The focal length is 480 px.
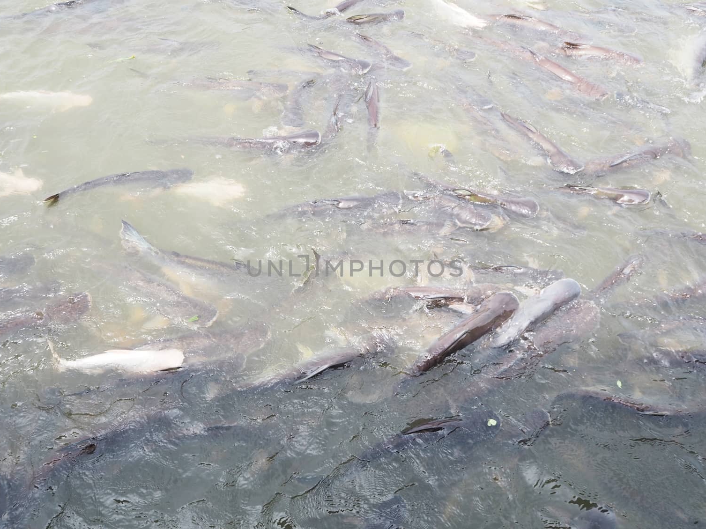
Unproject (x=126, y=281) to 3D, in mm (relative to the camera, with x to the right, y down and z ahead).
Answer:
(-2527, 186, 5325)

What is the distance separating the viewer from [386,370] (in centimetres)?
448

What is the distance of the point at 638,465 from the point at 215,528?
3422mm

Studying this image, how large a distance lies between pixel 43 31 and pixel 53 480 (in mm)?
8783

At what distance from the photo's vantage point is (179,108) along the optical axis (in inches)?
298

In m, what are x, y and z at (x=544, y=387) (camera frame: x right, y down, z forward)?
(1.77, 1.14, 4.39)

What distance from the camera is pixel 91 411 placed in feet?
13.6

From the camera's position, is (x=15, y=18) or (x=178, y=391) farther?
(x=15, y=18)

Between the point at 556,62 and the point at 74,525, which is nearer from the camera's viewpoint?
the point at 74,525

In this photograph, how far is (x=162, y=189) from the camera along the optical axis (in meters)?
6.26

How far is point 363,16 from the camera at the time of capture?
31.7 feet

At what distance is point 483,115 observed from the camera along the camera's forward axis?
7545 millimetres

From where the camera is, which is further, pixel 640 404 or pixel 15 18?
pixel 15 18

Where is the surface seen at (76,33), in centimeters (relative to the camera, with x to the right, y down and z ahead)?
(-520, -434, 896)

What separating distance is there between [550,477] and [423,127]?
17.4 ft

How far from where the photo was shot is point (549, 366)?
15.0 feet

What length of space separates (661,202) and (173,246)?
20.6ft

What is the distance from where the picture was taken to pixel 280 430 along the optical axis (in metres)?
4.00

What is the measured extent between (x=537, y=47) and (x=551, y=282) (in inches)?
232

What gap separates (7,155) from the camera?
261 inches

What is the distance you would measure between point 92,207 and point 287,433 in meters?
4.07

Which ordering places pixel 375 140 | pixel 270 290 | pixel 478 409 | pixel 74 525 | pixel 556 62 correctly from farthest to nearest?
1. pixel 556 62
2. pixel 375 140
3. pixel 270 290
4. pixel 478 409
5. pixel 74 525

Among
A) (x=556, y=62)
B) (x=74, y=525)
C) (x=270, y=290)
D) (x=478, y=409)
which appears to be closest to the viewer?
(x=74, y=525)
